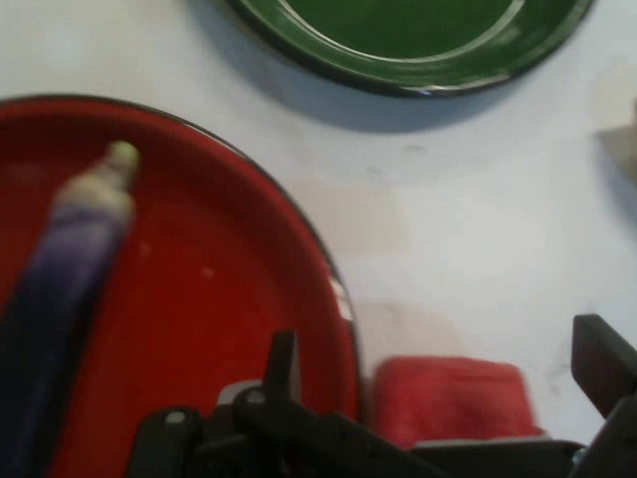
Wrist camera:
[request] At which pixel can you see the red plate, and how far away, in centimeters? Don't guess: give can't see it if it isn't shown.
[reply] (x=195, y=299), 28.3 cm
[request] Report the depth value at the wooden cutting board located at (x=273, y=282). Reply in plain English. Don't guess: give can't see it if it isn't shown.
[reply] can't see it
